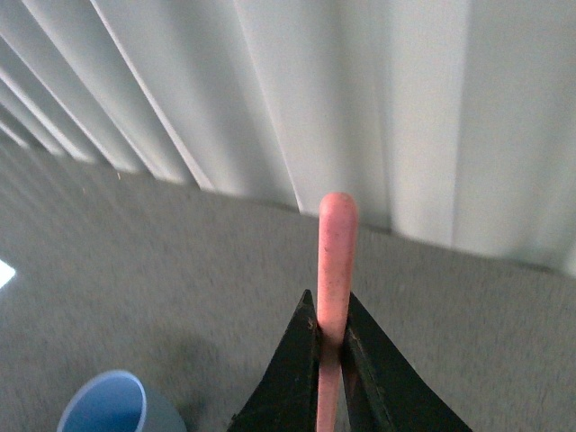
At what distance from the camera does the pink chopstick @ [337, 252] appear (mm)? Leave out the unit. 74
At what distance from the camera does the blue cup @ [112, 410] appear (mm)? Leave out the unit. 336
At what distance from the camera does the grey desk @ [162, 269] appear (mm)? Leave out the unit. 537
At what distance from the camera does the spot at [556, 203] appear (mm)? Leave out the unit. 341
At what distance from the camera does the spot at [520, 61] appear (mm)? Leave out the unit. 248
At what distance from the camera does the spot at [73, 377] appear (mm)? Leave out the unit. 452
